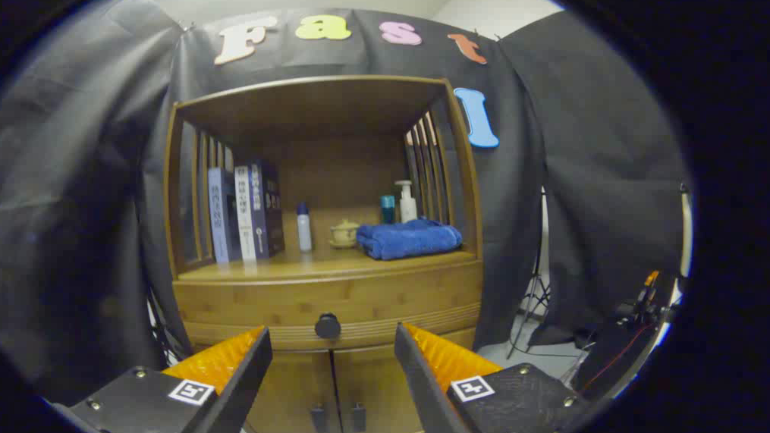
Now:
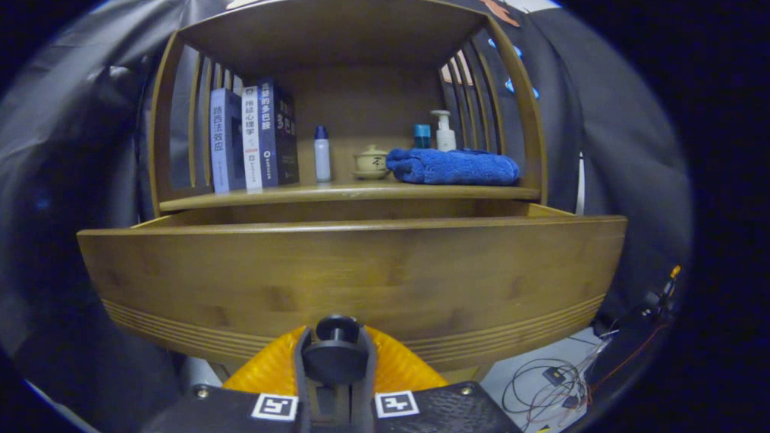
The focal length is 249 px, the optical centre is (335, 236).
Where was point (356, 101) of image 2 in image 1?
[331, 179]
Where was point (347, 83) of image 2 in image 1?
[324, 164]
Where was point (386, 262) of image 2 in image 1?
[344, 287]
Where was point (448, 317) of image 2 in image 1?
[374, 309]
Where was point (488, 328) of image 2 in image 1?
[396, 315]
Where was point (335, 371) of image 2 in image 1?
[329, 326]
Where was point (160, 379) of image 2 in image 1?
hidden
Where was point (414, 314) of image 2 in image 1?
[358, 307]
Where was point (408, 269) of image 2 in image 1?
[352, 289]
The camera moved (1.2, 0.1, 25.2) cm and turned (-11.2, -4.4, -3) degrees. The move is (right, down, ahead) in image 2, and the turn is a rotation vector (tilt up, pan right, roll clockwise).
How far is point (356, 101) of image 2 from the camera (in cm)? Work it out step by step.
Same point in image 1: (331, 179)
Lens distortion: too large to triangulate
Depth ≈ 53.9 cm
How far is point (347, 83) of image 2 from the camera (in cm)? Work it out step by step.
Same point in image 1: (324, 164)
Lens distortion: too large to triangulate
Depth ≈ 52.3 cm
